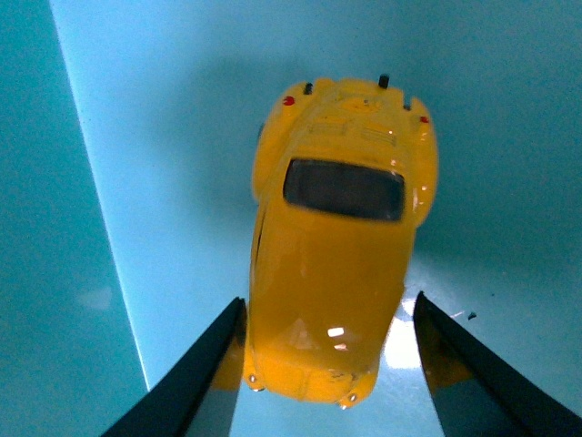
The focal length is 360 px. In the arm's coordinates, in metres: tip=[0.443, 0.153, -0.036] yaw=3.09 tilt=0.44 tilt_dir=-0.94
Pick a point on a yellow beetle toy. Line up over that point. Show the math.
Yellow beetle toy: pixel (336, 265)
Spot straight below the gripper: (322, 300)
Gap right in the image ≈ 0.006 m
Gap up in the image ≈ 0.016 m
Image right, in the arm's axes = (cos(yaw), sin(yaw)) = (cos(3.09), sin(3.09)) = (-0.999, 0.052)
Image up, in the arm's axes = (-sin(yaw), cos(yaw)) = (-0.052, -0.999)
Move = gap right * image right + gap up * image up = 0.006 * (-0.999, 0.052) + 0.016 * (-0.052, -0.999) = (-0.007, -0.016) m
Goal = tip + move = (0.443, 0.153) + (-0.007, -0.016) = (0.436, 0.137) m
Distance to move = sqrt((-0.007)^2 + (-0.016)^2) = 0.017 m
Lined up already (within 0.02 m)? 0.017 < 0.02, so yes
